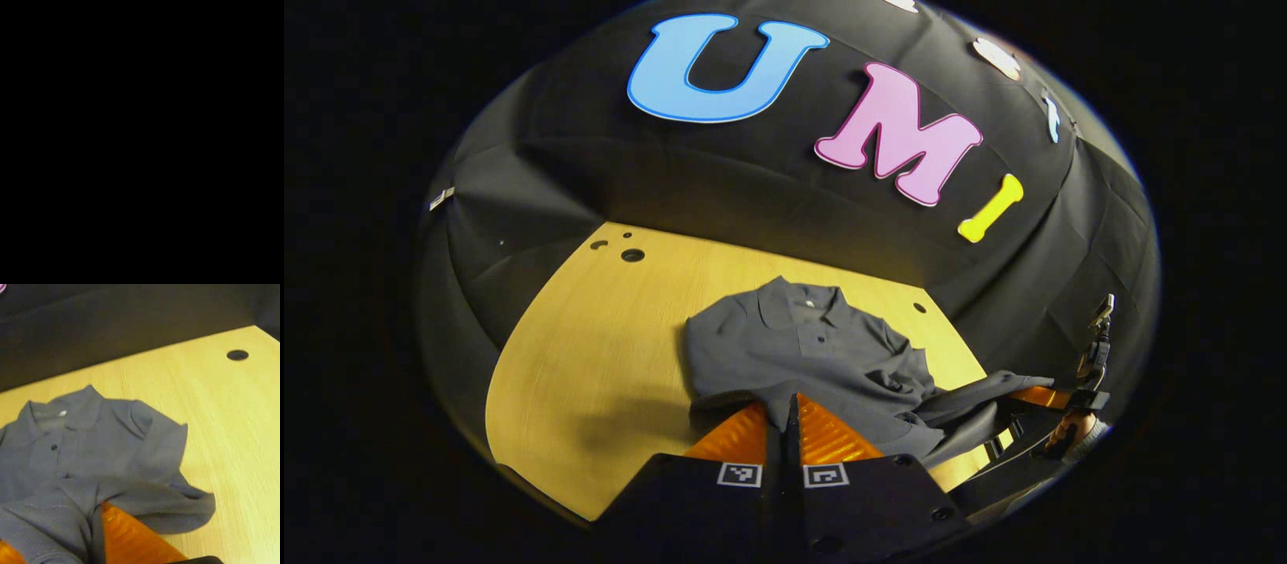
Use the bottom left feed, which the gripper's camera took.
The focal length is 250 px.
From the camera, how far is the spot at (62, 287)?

Close to 43.6cm.

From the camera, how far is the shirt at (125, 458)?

Close to 39.2cm.

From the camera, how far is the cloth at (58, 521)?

Close to 11.8cm.

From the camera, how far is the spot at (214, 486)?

Close to 34.6cm.

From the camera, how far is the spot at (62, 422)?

Close to 52.3cm.

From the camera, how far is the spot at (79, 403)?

Close to 55.0cm.

